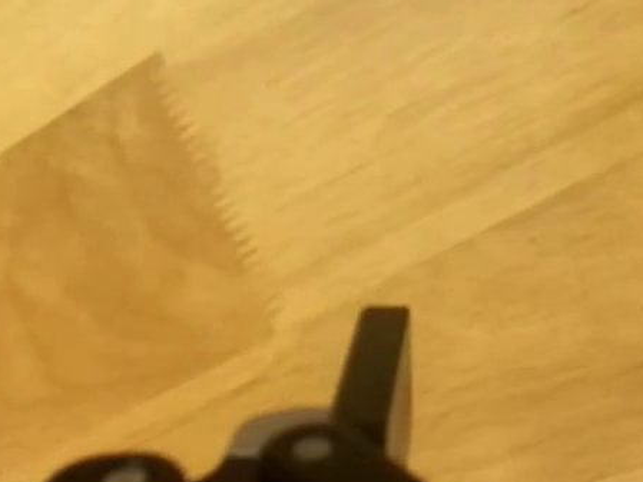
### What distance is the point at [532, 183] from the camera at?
9.3 inches

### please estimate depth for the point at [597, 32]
8.8 inches

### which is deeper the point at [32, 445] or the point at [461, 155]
the point at [32, 445]

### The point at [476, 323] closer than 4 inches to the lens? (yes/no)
no

